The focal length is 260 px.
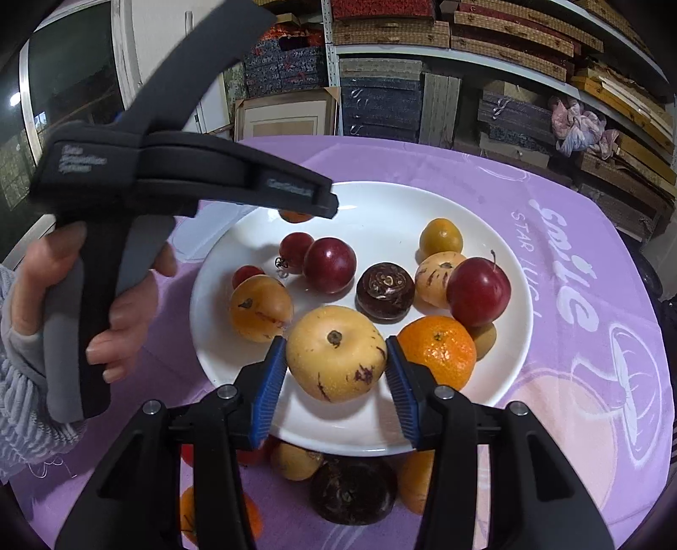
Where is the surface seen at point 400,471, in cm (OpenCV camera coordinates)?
(3.3, 9.6, 10.0)

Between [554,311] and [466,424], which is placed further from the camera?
[554,311]

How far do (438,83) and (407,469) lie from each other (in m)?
1.286

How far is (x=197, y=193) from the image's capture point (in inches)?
2.62

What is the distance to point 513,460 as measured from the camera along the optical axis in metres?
0.042

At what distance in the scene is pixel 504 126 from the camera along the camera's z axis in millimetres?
801

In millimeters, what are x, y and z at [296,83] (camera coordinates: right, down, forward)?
(-209, -1066, 1119)

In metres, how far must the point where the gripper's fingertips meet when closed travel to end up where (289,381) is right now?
0.049

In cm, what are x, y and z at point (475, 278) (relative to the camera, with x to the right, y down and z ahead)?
(7.6, 0.0, 12.6)

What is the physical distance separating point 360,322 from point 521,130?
4.031 feet

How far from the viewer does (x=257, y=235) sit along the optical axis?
0.240m

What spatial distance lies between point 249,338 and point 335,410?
2.73 inches

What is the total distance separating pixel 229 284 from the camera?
0.665 ft

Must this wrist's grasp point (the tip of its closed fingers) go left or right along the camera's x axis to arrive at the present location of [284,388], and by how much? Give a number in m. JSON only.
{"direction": "left", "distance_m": 0.032}

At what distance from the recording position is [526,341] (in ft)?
0.416

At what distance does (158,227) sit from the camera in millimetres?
75

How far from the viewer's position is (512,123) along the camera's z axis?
2.540 feet

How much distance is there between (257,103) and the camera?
1.163 metres

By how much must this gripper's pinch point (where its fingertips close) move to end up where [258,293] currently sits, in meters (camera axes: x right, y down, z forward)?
(-0.048, -0.027, 0.028)

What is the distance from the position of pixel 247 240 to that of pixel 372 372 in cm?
17.9

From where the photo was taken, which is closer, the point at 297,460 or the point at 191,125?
the point at 297,460

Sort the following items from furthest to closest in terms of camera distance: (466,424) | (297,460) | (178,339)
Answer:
(178,339) > (297,460) > (466,424)

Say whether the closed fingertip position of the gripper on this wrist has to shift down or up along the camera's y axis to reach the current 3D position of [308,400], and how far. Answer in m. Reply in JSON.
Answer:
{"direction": "down", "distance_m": 0.037}

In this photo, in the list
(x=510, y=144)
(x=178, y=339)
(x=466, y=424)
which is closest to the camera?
(x=466, y=424)

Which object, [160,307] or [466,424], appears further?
[160,307]

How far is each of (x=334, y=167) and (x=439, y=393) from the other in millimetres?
401

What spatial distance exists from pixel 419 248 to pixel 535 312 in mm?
129
